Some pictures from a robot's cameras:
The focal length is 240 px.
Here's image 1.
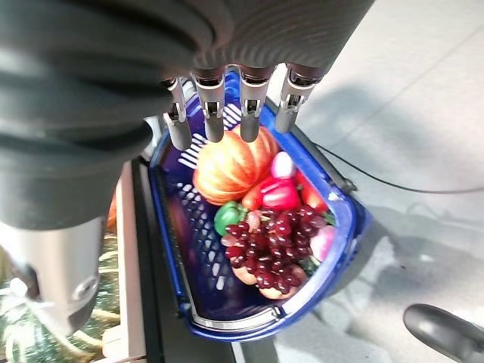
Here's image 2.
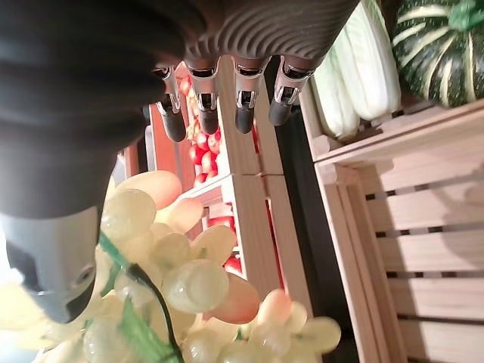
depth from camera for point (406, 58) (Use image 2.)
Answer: 36.5 cm
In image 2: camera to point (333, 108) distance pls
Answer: 43.5 cm
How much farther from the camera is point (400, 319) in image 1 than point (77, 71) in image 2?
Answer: 49.8 cm
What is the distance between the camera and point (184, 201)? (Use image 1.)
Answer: 54.2 cm
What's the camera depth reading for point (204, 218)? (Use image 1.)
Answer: 54.1 cm
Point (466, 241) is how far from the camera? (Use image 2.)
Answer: 38.4 cm
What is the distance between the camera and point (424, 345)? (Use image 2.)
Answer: 42.4 cm
